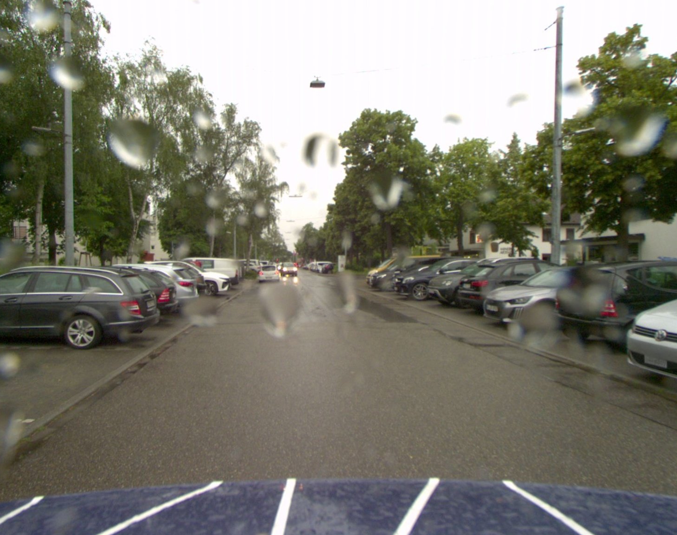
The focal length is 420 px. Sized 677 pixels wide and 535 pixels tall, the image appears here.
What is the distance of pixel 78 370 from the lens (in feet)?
20.3

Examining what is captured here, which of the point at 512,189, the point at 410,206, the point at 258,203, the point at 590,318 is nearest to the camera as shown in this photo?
the point at 590,318

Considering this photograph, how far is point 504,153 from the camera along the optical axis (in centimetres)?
2930

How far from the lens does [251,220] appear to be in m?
37.0

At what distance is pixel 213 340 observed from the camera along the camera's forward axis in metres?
9.01

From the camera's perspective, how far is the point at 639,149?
55.4ft

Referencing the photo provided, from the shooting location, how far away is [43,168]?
15966 millimetres

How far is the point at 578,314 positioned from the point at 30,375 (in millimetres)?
9288

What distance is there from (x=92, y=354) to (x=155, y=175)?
77.5 ft

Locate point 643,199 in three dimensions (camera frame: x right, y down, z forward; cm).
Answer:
(1381, -312, 2121)

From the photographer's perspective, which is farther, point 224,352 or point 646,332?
point 224,352

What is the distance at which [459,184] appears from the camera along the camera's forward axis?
113 feet

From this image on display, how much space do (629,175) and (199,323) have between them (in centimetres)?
1810

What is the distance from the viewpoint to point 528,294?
10641 mm

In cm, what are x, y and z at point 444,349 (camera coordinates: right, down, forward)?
(201, 161, 859)

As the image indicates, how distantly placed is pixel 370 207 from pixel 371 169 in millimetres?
4787

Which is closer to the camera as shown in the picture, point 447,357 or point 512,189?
point 447,357

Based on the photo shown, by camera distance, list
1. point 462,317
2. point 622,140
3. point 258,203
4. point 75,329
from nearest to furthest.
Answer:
point 75,329 < point 462,317 < point 622,140 < point 258,203

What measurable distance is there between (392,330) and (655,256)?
27.4m

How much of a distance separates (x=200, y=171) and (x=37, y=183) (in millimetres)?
19299

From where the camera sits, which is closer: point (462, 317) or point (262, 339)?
point (262, 339)

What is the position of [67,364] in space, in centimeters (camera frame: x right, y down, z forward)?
(-451, 161, 650)

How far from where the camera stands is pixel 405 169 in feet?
109
